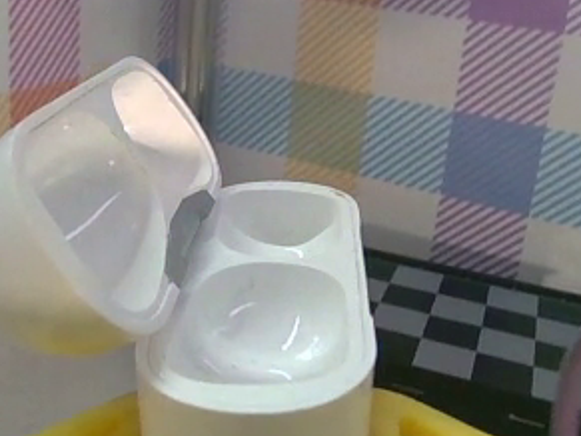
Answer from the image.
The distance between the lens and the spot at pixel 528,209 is 30 inches.
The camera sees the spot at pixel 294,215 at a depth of 4 inches.
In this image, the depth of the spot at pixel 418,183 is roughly 32 inches.
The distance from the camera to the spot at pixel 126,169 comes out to 3 inches.
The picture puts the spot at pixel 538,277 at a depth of 31 inches.
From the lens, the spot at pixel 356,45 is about 31 inches away.
